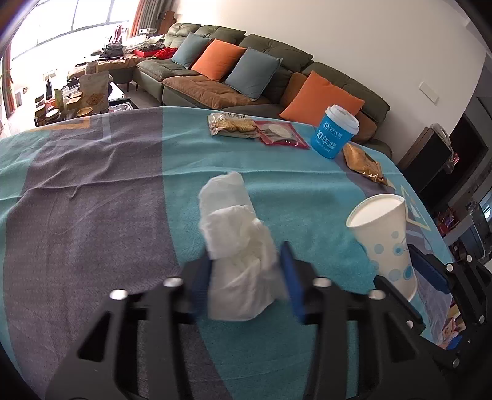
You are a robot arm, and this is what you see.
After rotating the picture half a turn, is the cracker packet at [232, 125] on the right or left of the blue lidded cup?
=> right
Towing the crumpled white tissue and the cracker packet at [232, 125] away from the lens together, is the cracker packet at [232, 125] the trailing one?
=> no
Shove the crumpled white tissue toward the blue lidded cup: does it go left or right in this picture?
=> right
